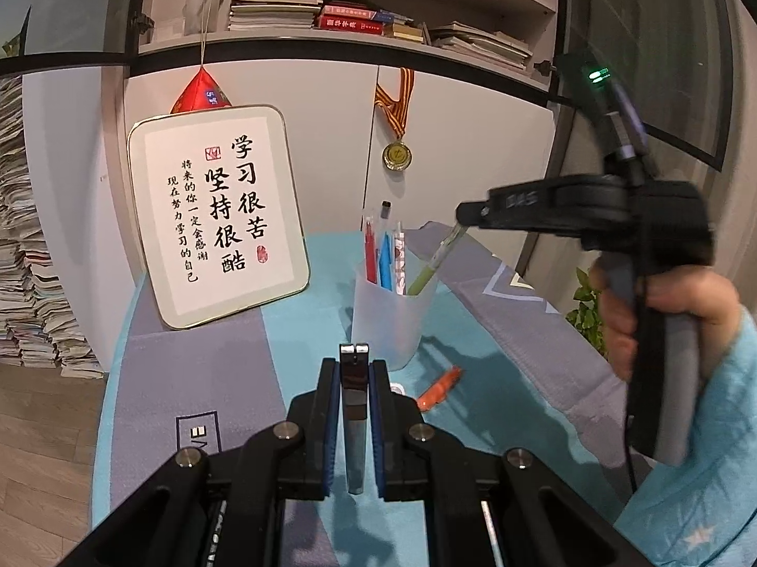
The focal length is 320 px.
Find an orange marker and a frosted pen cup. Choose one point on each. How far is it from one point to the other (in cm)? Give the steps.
Orange marker: pixel (444, 384), depth ≈ 28.7 cm
Frosted pen cup: pixel (386, 318), depth ≈ 27.4 cm
Gap in the image plane ≈ 8.7 cm
Depth gap = 28.7 − 27.4 = 1.3 cm
Total distance = √(gap in the image plane² + depth gap²) = √(8.7² + 1.3²) = 8.8 cm
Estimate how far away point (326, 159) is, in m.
0.627
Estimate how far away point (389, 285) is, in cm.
30.7
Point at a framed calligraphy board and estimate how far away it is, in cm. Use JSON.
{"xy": [218, 220], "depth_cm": 32.8}
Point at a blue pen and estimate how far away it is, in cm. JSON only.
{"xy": [386, 246], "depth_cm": 30.2}
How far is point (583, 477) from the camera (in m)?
0.202
